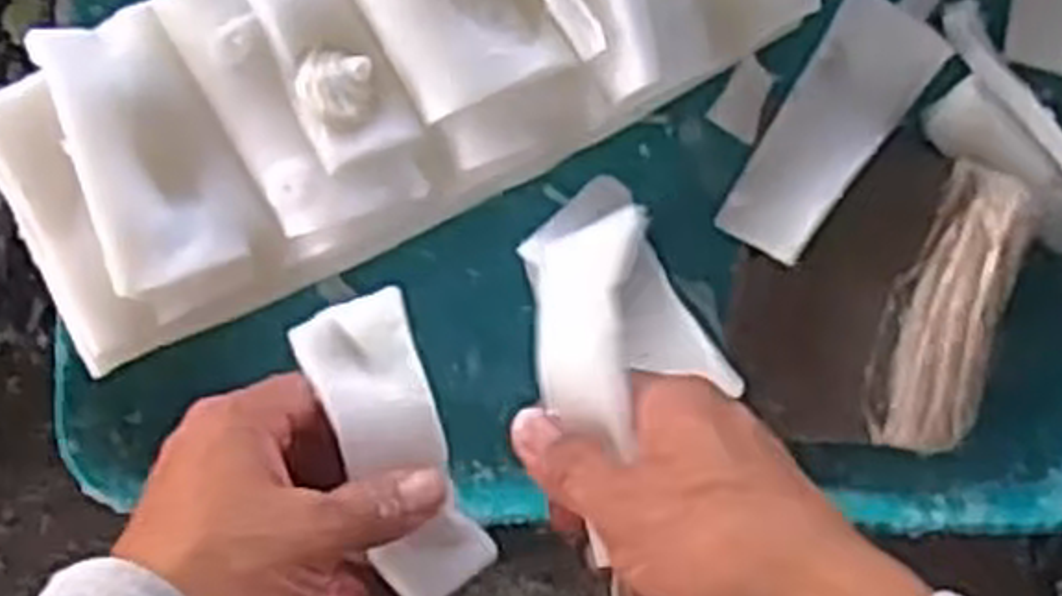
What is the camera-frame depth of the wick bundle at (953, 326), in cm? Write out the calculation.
Edges: (993, 169), (901, 451)
Real size across the line of sight: about 12.1 cm
Size in the image = sqrt((993 - 901)^2 + (451 - 169)^2) = 297 px
Focal length: about 1420 px
Depth = focal length * real size / size in the image = 1420 * 12.1 / 297 = 57.9 cm
